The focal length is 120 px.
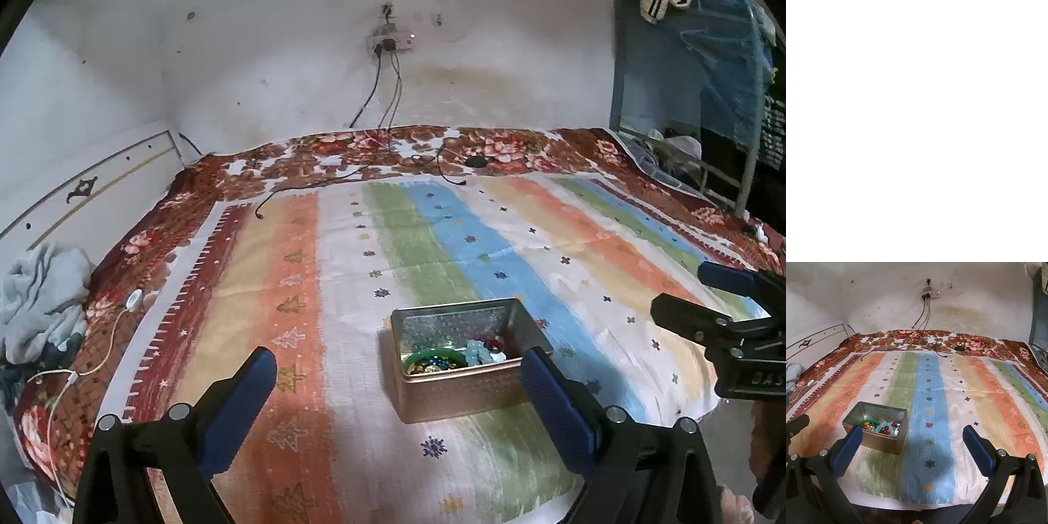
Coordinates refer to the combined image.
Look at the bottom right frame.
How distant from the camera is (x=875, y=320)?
1080 millimetres

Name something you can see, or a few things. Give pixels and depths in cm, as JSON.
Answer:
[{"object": "bed", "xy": [964, 338], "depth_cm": 94.1}, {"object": "metal tin", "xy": [875, 425], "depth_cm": 33.0}, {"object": "striped cloth", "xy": [929, 386], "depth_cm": 48.6}]

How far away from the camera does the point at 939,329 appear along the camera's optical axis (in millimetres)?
1065

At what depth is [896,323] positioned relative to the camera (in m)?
1.089

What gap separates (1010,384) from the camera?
0.510 metres

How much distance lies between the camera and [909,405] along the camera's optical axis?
406mm

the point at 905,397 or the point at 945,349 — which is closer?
the point at 905,397

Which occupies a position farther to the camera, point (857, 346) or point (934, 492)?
point (857, 346)

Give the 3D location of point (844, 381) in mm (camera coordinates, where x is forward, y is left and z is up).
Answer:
(525, 349, 55)

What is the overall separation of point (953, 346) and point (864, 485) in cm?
100.3

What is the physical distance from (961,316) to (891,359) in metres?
0.808

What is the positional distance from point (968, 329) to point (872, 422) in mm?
1157

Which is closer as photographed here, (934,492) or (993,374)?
(934,492)

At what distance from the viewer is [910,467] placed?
0.233m

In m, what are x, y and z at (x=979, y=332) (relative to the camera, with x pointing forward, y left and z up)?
(1.001, -0.619, 0.596)

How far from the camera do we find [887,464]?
0.237 metres

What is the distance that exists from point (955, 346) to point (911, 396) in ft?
2.317

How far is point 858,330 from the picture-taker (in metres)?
1.164
